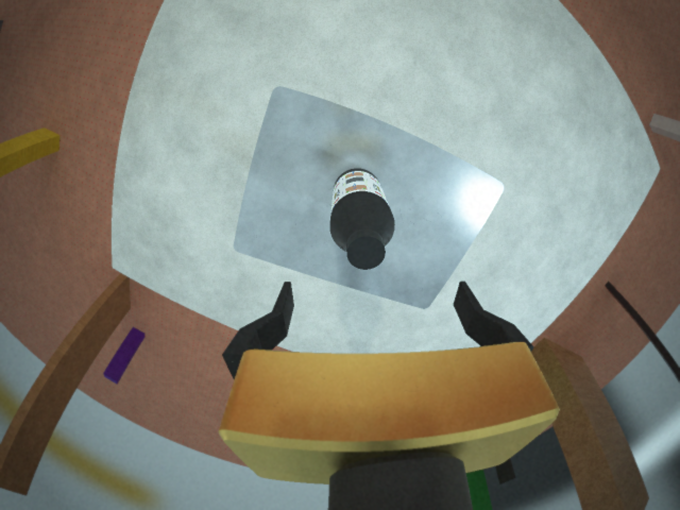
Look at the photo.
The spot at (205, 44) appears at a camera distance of 23.8 cm.
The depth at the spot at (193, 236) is 37.8 cm.
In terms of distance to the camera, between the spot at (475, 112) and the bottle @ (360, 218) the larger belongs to the spot at (475, 112).
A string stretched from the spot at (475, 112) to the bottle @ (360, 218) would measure 21.9 cm.
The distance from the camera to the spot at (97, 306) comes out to 100.1 cm.
